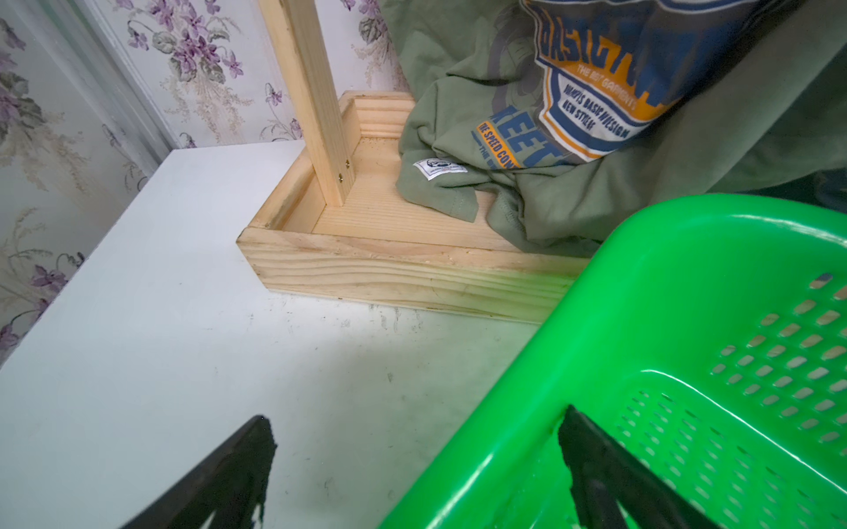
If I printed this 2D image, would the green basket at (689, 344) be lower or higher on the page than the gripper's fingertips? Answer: The green basket at (689, 344) is higher in the 2D image.
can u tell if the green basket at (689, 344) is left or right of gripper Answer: Hmm, right.
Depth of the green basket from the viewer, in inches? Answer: Estimated at 6 inches.
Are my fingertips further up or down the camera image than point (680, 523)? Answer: In the camera image, the fingertips appear further up.
